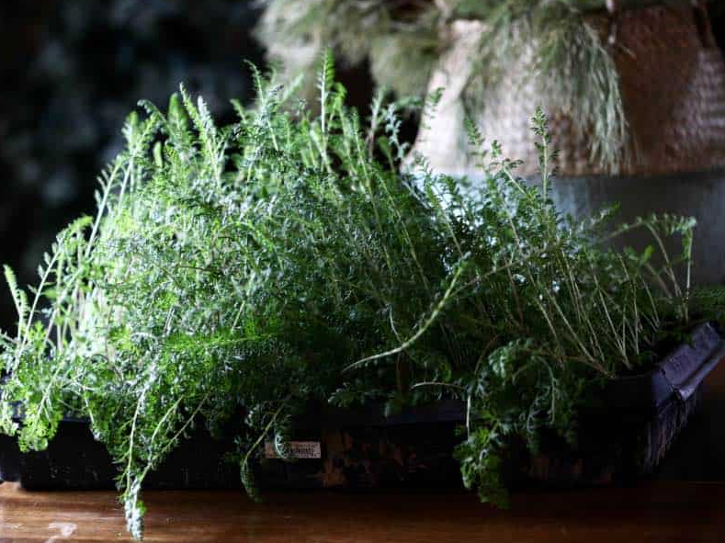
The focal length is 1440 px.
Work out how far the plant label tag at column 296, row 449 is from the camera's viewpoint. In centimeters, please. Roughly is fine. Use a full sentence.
In camera coordinates, the plant label tag at column 296, row 449 has a depth of 116 centimeters.
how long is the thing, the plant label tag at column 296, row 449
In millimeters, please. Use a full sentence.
The object referred to as the plant label tag at column 296, row 449 is roughly 44 millimeters long.
